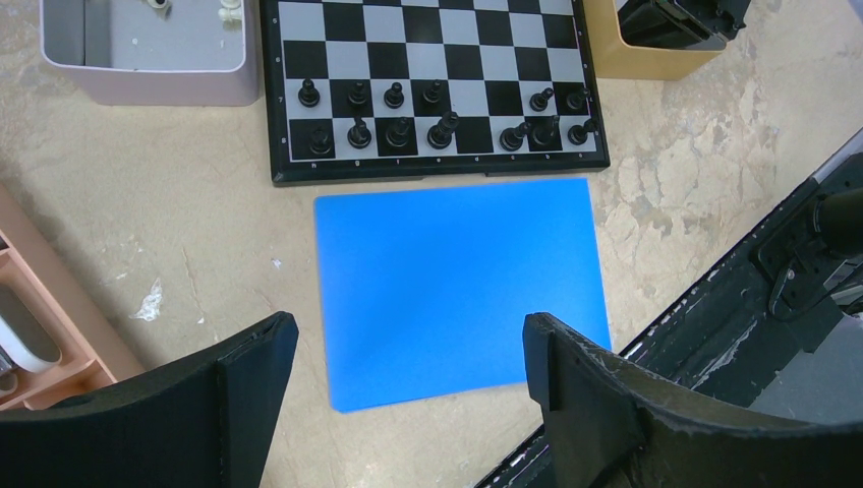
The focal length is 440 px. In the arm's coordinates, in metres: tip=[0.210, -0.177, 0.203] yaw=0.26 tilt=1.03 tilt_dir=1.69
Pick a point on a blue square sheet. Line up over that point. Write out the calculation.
Blue square sheet: at (451, 259)
Spot straight below the gripper: (371, 326)
Gap right in the image ≈ 0.060 m
Gap up in the image ≈ 0.051 m
Image right, in the arm's axes = (cos(yaw), sin(yaw)) = (cos(0.26), sin(0.26)) = (0.966, 0.257)
Image up, in the arm's axes = (-sin(yaw), cos(yaw)) = (-0.257, 0.966)
Move = gap right × image right + gap up × image up = 0.060 × (0.966, 0.257) + 0.051 × (-0.257, 0.966) = (0.045, 0.065) m
Goal = tip + move = (0.210, -0.177) + (0.045, 0.065) = (0.255, -0.112) m
Distance to move = √(0.045² + 0.065²) = 0.079 m
Lined up before moving (within 0.02 m)? 0.079 ≥ 0.02, so no
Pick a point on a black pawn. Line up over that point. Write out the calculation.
Black pawn: at (309, 96)
Spot straight below the gripper: (371, 326)
Gap right in the image ≈ -0.052 m
Gap up in the image ≈ 0.167 m
Image right, in the arm's axes = (cos(yaw), sin(yaw)) = (cos(0.26), sin(0.26)) = (0.966, 0.257)
Image up, in the arm's axes = (-sin(yaw), cos(yaw)) = (-0.257, 0.966)
Move = gap right × image right + gap up × image up = -0.052 × (0.966, 0.257) + 0.167 × (-0.257, 0.966) = (-0.093, 0.148) m
Goal = tip + move = (0.210, -0.177) + (-0.093, 0.148) = (0.117, -0.029) m
Distance to move = √((-0.093)² + 0.148²) = 0.175 m
Lined up before moving (within 0.02 m)? 0.175 ≥ 0.02, so no
